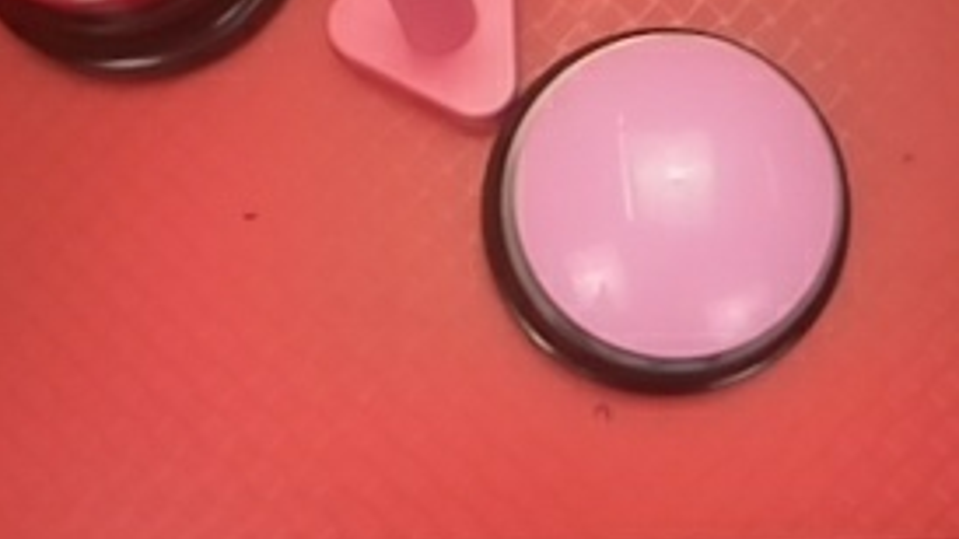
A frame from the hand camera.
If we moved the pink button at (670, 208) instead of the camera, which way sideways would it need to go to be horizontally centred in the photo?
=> left
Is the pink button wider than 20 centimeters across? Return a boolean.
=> False
